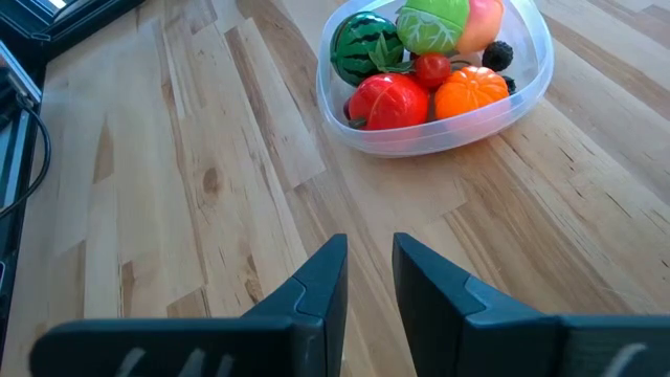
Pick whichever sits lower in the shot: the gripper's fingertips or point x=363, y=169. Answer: the gripper's fingertips
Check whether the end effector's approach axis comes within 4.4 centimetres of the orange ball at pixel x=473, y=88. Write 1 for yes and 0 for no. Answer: 0
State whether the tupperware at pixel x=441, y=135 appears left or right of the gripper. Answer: right
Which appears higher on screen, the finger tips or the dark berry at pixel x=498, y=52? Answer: the dark berry at pixel x=498, y=52
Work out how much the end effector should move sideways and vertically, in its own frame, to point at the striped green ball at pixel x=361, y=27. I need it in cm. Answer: 0.7 right and 8.4 up
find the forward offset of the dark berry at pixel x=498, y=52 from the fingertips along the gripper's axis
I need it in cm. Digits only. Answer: 20.3
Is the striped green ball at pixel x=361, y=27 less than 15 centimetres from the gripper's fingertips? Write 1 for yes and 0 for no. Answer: 0
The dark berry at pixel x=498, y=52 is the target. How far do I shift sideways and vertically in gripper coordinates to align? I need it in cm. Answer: 11.9 right and 6.5 up
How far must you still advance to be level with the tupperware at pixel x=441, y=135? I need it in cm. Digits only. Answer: 15.3
